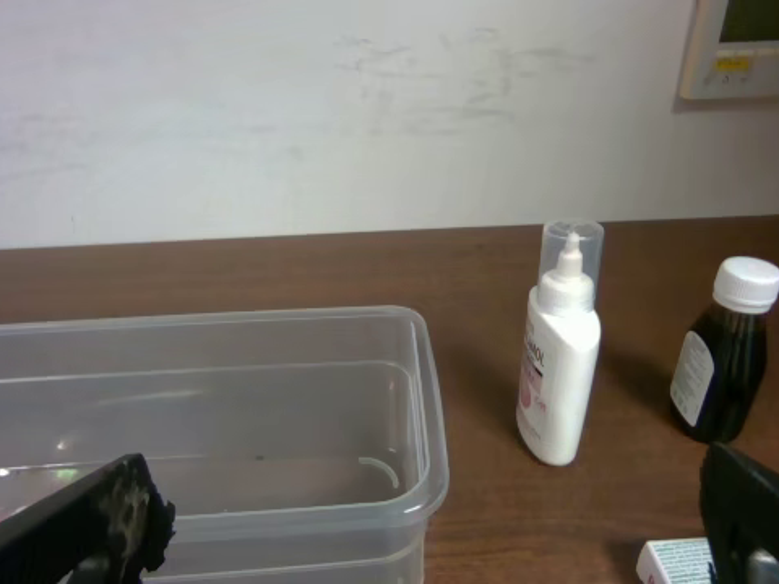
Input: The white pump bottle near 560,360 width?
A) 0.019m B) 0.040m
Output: B
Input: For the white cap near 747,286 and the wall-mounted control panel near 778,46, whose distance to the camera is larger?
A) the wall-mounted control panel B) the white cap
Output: A
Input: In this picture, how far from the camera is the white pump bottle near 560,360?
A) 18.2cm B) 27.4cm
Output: B
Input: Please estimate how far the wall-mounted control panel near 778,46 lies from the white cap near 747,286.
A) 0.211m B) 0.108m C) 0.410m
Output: C
